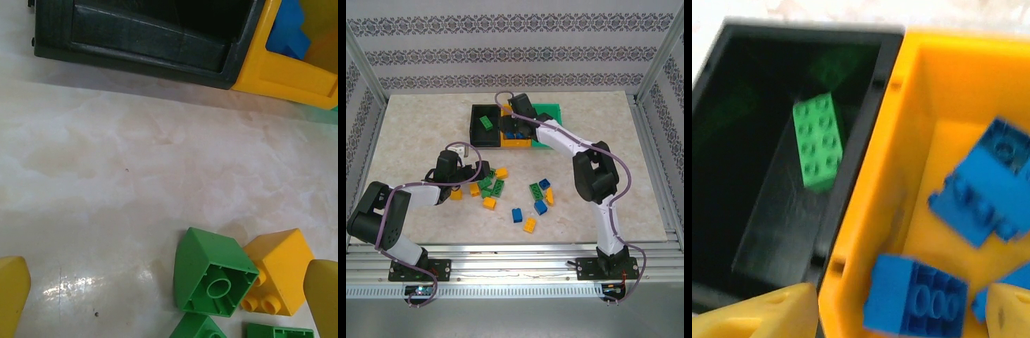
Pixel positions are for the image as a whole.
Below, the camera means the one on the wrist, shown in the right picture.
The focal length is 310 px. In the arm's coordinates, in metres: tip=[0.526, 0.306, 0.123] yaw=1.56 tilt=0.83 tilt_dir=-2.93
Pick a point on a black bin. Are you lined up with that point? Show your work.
Black bin: pixel (696, 146)
Where the gripper would land if lowered vertically: (929, 298)
Gap right in the picture ≈ -0.134 m
Gap up in the picture ≈ 0.085 m
Picture right, in the arm's axes = (cos(yaw), sin(yaw)) = (cos(1.56), sin(1.56)) = (0.011, 1.000)
Picture up, in the arm's axes = (-sin(yaw), cos(yaw)) = (-1.000, 0.011)
Move = gap right * picture right + gap up * picture up = -0.134 * (0.011, 1.000) + 0.085 * (-1.000, 0.011) = (-0.086, -0.133) m
New position = tip + move = (0.526, 0.306) + (-0.086, -0.133) = (0.440, 0.173) m
Distance to move = sqrt((-0.086)^2 + (-0.133)^2) = 0.158 m
Lined up (within 0.02 m)? 0.158 >= 0.02, so no
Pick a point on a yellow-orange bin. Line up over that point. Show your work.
Yellow-orange bin: pixel (978, 77)
Where the gripper would land if lowered vertically: (929, 298)
Gap right in the picture ≈ 0.033 m
Gap up in the picture ≈ 0.110 m
Picture right, in the arm's axes = (cos(yaw), sin(yaw)) = (cos(1.56), sin(1.56)) = (0.011, 1.000)
Picture up, in the arm's axes = (-sin(yaw), cos(yaw)) = (-1.000, 0.011)
Move = gap right * picture right + gap up * picture up = 0.033 * (0.011, 1.000) + 0.110 * (-1.000, 0.011) = (-0.110, 0.034) m
New position = tip + move = (0.526, 0.306) + (-0.110, 0.034) = (0.416, 0.340) m
Distance to move = sqrt((-0.110)^2 + 0.034^2) = 0.115 m
Lined up to begin with (within 0.02 m)? 0.115 >= 0.02, so no
